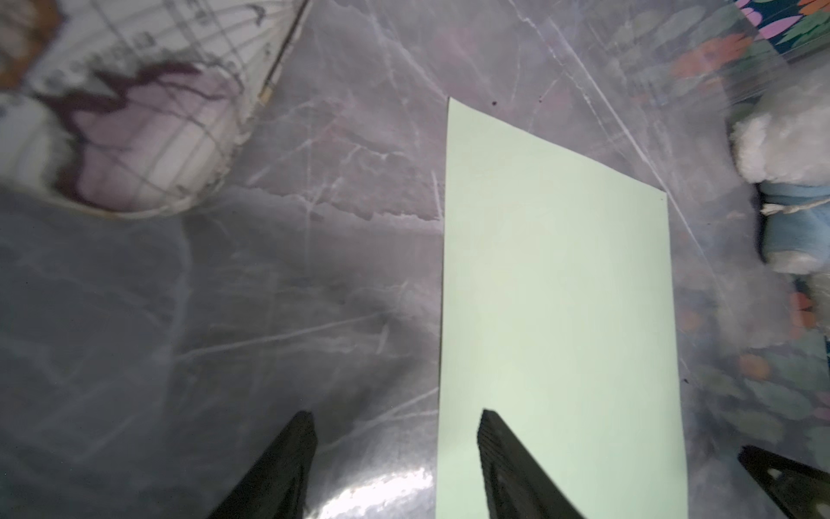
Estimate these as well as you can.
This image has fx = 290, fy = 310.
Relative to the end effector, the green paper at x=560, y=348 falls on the right.
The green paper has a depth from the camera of 16 cm.
